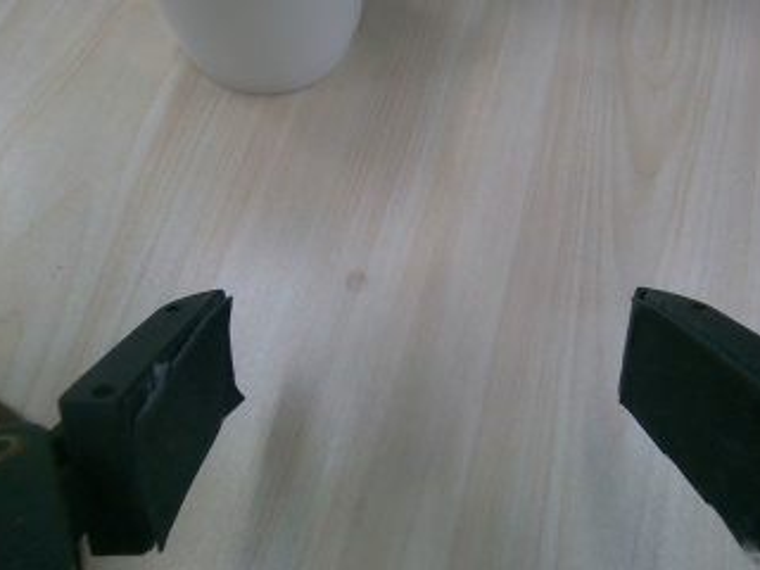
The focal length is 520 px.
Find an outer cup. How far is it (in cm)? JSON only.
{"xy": [264, 43], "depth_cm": 14.9}
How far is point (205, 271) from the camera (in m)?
0.15
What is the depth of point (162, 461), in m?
0.07
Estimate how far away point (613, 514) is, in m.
0.13
